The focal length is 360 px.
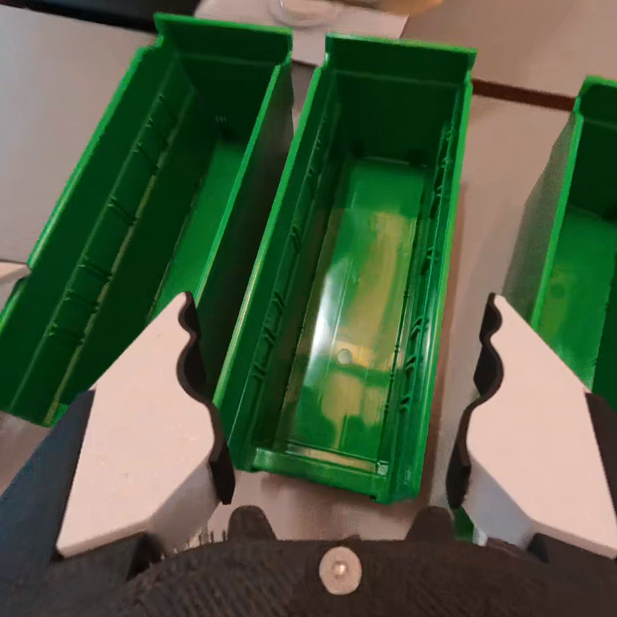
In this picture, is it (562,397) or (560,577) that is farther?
(562,397)

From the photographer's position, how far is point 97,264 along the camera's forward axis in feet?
0.855

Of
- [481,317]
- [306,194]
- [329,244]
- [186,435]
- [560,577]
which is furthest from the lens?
[329,244]

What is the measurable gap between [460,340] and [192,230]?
251 millimetres

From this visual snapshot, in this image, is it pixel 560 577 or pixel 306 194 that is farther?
pixel 306 194

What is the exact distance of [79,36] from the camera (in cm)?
44.2

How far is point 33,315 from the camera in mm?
225

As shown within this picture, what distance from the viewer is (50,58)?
1.427 ft

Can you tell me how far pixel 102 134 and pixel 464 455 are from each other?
0.924 ft

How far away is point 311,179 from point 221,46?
0.129 meters

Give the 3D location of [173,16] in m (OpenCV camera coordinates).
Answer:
(-0.096, -0.211, 0.279)

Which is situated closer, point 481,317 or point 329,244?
point 481,317

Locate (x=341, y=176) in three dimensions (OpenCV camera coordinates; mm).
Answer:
(32, -121, 339)

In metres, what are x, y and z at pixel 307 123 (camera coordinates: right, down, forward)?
(0.001, -0.118, 0.236)

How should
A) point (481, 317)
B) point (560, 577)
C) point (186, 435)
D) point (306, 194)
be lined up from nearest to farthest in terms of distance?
point (560, 577) → point (186, 435) → point (306, 194) → point (481, 317)

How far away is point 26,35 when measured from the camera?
1.483 feet

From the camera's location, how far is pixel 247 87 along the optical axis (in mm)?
311

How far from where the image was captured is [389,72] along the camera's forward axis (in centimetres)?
26.6

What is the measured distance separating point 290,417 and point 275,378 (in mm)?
42

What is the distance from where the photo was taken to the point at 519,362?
8.7 centimetres

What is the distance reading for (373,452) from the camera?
0.843ft

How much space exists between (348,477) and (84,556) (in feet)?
0.565

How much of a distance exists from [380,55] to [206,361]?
24.2 centimetres
